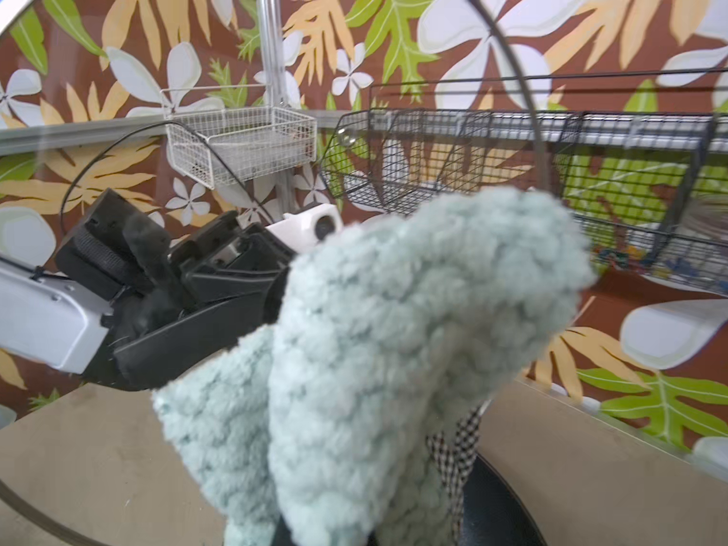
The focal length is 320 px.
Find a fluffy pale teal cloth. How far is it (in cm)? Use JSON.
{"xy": [425, 303], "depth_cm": 5.8}
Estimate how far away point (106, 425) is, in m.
0.547
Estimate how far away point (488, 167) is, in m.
0.524
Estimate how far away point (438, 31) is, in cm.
50.1
